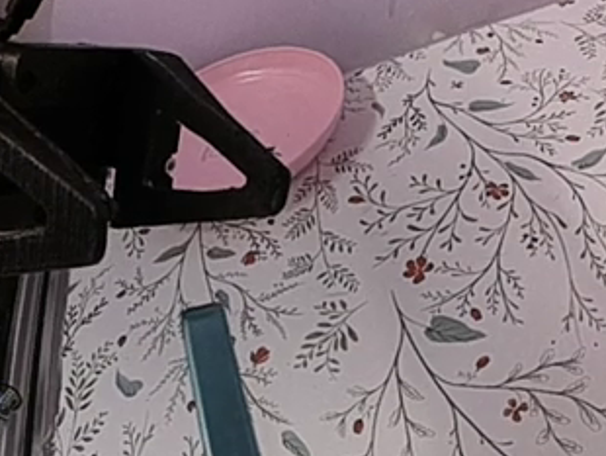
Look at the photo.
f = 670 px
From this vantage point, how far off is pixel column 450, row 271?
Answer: 14.8 in
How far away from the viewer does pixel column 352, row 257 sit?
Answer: 16.1 in
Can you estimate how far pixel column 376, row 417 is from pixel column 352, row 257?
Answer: 4.5 in
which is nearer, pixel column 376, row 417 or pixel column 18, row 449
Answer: pixel column 376, row 417
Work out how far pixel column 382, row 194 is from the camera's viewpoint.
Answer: 17.3 in
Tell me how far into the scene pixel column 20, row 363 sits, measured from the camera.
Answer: 17.8 in
